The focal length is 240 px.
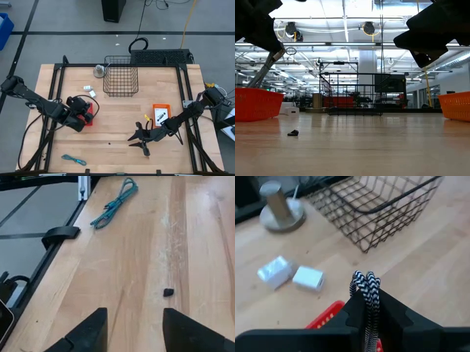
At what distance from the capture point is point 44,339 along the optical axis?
0.787 ft

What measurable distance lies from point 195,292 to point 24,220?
2.160 m

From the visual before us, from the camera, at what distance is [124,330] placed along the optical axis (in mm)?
230

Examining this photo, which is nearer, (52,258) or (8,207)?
(52,258)

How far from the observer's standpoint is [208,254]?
28.7 cm

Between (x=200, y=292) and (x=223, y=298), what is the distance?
2.2 centimetres

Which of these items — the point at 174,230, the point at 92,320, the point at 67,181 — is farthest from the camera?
the point at 67,181

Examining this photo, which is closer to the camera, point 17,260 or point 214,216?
point 214,216

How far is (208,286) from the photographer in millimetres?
250

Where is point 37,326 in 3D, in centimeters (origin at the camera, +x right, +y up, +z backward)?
(-8.6, -6.8, -25.4)

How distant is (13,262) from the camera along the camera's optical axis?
1.692 meters

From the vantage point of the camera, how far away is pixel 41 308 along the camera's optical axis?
272mm

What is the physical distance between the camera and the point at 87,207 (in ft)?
1.445

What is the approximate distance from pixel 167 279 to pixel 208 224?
11.7 cm

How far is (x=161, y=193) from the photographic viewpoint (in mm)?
425

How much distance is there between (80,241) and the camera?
0.362 meters

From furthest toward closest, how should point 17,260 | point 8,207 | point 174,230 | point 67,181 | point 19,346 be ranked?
point 8,207, point 17,260, point 67,181, point 174,230, point 19,346

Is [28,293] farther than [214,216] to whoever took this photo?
No

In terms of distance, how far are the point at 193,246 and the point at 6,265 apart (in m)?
1.635

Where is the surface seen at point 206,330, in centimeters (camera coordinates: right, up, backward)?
(3.0, -2.2, -8.0)

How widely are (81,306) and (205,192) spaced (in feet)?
0.919

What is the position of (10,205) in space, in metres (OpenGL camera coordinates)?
(-1.107, 0.597, -2.467)

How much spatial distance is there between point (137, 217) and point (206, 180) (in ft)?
0.508
